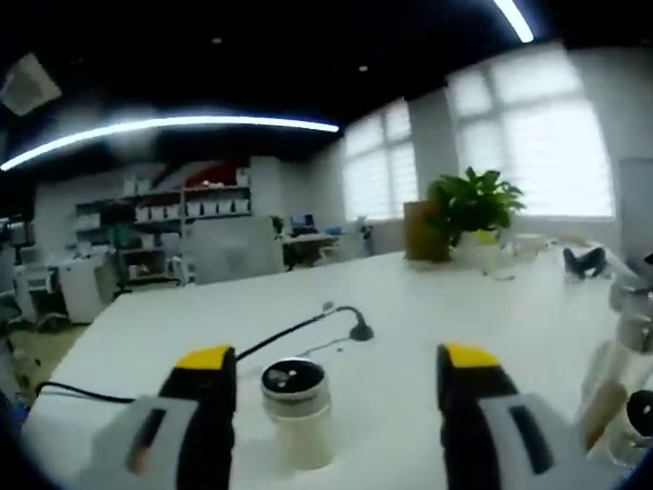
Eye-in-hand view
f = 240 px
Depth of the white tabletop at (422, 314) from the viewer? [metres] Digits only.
0.416
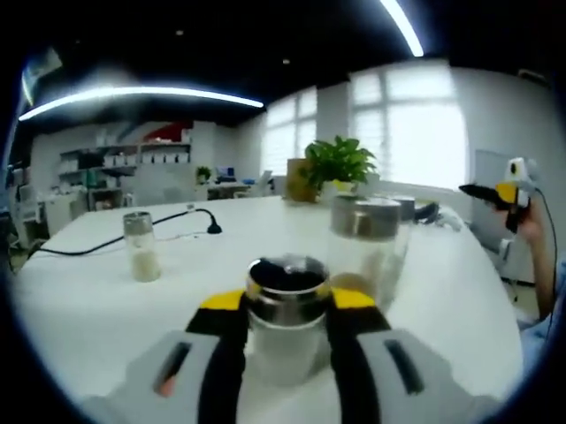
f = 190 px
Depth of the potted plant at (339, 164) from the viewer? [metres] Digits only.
0.837
